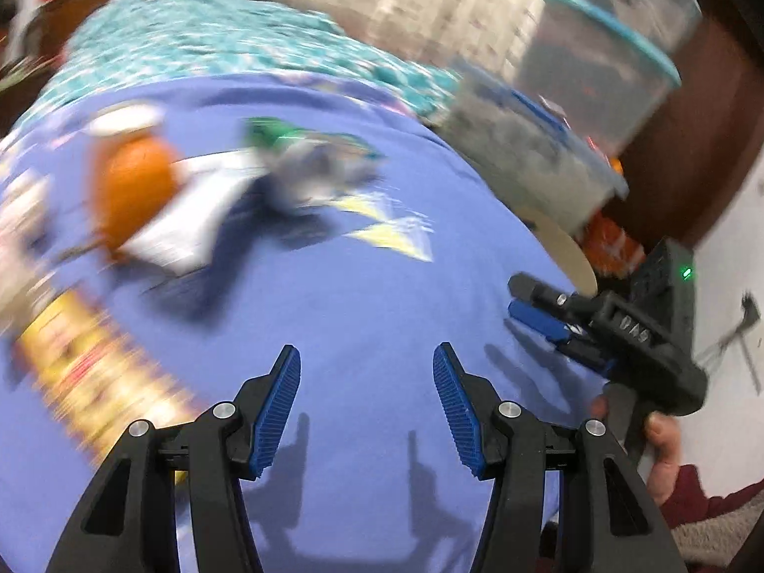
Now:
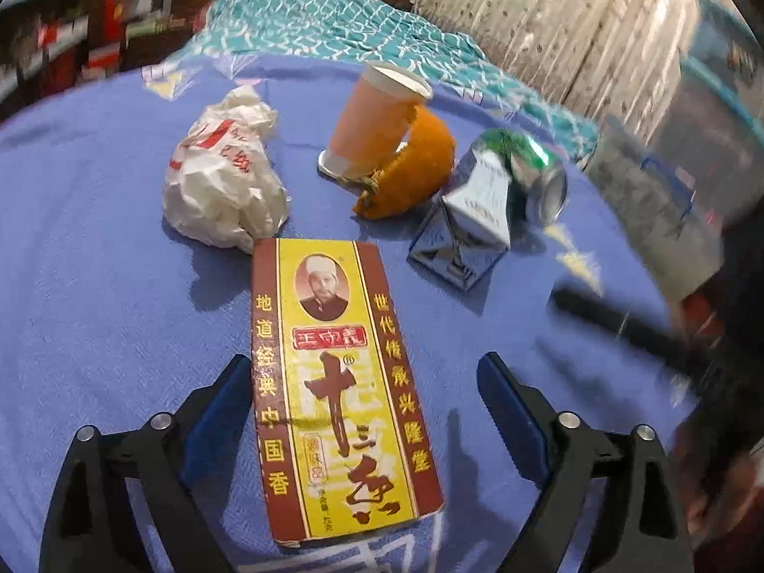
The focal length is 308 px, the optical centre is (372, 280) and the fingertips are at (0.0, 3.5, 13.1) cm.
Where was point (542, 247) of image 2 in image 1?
[334, 229]
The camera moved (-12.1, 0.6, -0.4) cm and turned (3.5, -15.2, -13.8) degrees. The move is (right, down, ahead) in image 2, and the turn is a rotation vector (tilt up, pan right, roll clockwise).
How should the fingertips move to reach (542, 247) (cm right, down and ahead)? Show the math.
Same point in image 1: (334, 229)
Lens distortion: too large to triangulate
Depth ≈ 26.7 cm
Right of the camera ≈ 16.7 cm
Down from the camera ≈ -3.2 cm
From the fingertips = (right, down, depth) − fingertips = (16.7, -3.2, 26.7) − (0.0, 3.5, 13.1) = (16.7, -6.7, 13.6) cm
Between the fingers? no
